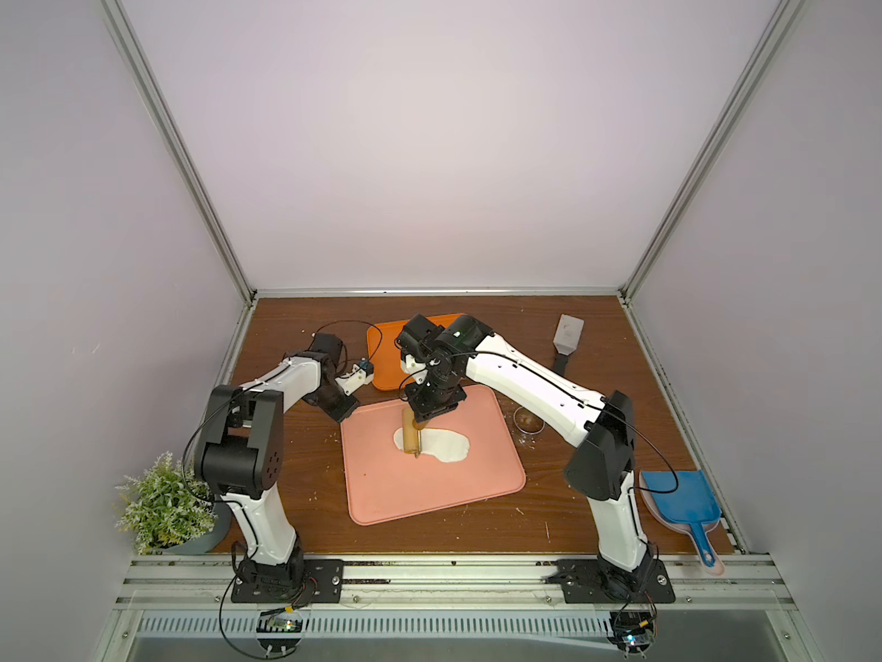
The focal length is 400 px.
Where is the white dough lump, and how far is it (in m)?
(450, 447), 0.910 m
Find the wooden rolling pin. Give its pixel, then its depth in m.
(410, 439), 0.858 m
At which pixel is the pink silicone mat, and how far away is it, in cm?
(373, 462), 90.1 cm
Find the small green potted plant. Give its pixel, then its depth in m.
(164, 508), 0.674 m
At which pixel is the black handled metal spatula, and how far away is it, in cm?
(566, 340), 112.4 cm
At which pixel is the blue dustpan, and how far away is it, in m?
(693, 507), 0.821 m
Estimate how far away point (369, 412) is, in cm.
97.0
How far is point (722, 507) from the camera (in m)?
0.88
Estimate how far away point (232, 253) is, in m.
1.15
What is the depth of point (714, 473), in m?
0.93
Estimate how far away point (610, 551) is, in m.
0.63
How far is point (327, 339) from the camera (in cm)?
84.0
